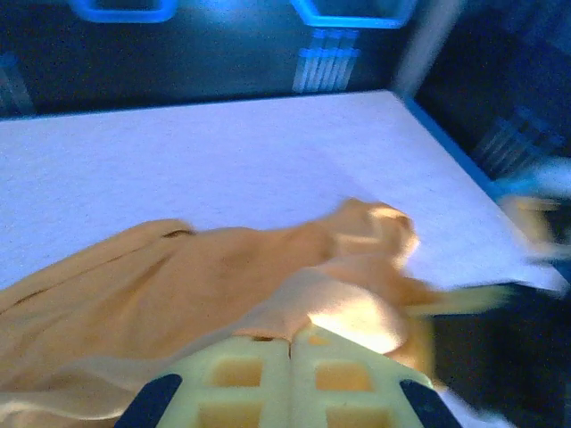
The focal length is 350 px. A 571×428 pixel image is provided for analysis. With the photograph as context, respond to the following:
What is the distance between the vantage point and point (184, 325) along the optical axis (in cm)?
38.1

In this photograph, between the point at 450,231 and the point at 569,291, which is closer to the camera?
the point at 569,291

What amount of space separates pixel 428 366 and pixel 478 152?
2.150 ft

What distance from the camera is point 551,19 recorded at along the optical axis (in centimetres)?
55.7

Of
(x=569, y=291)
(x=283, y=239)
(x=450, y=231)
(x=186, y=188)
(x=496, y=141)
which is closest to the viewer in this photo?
(x=569, y=291)

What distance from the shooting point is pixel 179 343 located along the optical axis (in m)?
0.37

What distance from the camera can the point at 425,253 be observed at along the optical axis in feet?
1.76

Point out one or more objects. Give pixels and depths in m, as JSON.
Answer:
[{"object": "t-shirt", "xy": [178, 276], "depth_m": 0.398}]

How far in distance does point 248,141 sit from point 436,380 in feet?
1.68

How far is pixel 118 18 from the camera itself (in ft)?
1.70

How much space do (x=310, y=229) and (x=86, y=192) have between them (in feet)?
1.05

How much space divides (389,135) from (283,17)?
0.31 m

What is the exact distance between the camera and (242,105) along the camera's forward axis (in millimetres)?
685

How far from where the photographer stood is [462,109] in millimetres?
731

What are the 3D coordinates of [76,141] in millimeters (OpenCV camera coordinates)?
(-331, -114, 544)

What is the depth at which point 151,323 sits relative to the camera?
36.9 cm

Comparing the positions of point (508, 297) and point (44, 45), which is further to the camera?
point (44, 45)

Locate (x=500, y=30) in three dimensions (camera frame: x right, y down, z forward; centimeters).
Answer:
(39.5, -33.6, 63.2)
